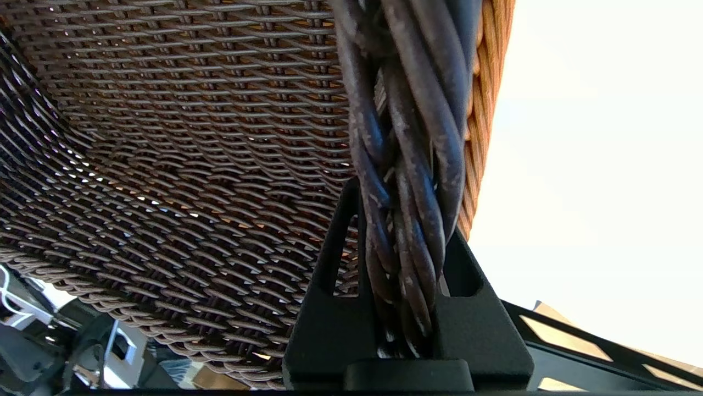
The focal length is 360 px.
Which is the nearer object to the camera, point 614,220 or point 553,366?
point 614,220

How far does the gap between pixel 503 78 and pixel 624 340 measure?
0.879 feet

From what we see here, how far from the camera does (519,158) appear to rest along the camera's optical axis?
0.276 metres

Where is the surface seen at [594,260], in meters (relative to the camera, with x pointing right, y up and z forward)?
(0.205, -0.051, 0.297)

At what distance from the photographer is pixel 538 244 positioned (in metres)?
0.309

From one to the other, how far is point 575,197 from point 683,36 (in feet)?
0.388

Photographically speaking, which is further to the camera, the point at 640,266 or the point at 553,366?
the point at 553,366

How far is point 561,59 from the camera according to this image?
230 mm

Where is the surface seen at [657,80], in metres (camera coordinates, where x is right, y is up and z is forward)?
(0.187, 0.074, 0.217)

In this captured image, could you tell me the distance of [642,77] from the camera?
0.219 meters

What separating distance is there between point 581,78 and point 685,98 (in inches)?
2.28

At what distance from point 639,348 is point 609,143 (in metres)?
0.211

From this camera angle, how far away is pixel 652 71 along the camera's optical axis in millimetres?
215

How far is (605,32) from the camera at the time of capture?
0.214m

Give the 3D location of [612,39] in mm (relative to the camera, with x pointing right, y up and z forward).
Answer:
(159, 98, 215)

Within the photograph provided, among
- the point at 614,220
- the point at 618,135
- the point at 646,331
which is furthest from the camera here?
the point at 646,331

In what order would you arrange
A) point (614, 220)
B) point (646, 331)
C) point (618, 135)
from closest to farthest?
1. point (618, 135)
2. point (614, 220)
3. point (646, 331)

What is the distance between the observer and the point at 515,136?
0.268m

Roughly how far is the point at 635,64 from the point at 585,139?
0.054 metres

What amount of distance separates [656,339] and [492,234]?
0.167 metres

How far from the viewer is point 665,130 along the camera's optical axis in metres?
0.229

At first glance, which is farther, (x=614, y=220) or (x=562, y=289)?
(x=562, y=289)

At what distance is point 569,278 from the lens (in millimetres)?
314
